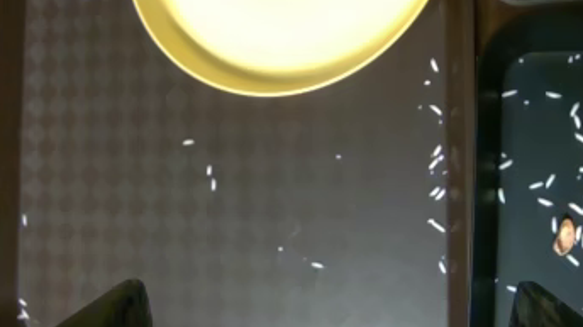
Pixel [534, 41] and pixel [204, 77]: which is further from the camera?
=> Pixel [204, 77].
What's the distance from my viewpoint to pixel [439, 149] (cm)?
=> 26.5 cm.
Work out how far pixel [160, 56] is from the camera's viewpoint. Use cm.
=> 32.5 cm.
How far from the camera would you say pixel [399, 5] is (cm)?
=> 26.8 cm.
